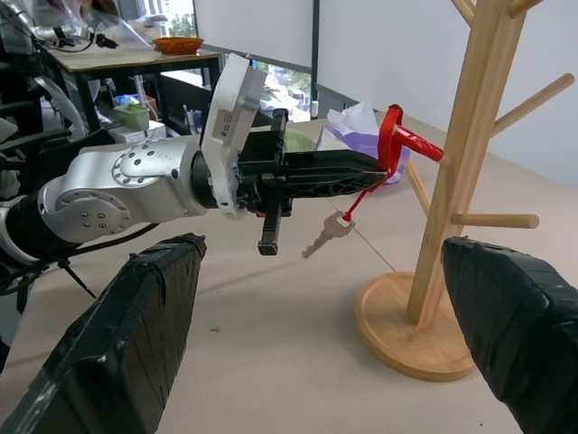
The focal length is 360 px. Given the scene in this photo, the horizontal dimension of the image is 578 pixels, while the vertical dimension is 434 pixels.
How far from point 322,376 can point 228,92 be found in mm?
237

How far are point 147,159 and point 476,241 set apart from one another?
0.779 feet

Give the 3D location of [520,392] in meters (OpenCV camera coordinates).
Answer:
(0.046, 0.035, 0.069)

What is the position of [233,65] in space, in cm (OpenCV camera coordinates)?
(-3.0, -9.0, 21.4)

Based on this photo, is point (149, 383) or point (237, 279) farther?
point (237, 279)

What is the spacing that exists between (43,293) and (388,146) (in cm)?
38.4

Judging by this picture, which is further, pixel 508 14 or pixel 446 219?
pixel 446 219

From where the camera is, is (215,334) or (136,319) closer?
(136,319)

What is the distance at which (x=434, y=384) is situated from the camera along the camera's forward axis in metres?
0.295

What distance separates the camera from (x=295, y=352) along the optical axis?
32.2 cm

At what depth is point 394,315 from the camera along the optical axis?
34.5 cm

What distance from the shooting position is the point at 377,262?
42.5 centimetres

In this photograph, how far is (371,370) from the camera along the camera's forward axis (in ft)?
1.006

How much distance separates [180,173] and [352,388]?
220 mm

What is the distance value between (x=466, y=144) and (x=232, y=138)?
170 millimetres

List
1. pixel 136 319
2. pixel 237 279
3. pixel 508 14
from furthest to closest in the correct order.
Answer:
pixel 237 279, pixel 508 14, pixel 136 319

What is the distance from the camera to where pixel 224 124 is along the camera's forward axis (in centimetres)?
21.8

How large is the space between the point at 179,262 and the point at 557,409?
0.261ft

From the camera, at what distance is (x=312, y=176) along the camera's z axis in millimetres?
267

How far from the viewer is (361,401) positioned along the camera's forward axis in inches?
11.13

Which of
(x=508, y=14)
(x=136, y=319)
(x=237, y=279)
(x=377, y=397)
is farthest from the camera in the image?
(x=237, y=279)

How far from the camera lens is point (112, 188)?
258mm

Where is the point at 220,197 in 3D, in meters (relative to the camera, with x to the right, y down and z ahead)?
(-0.045, -0.013, 0.255)
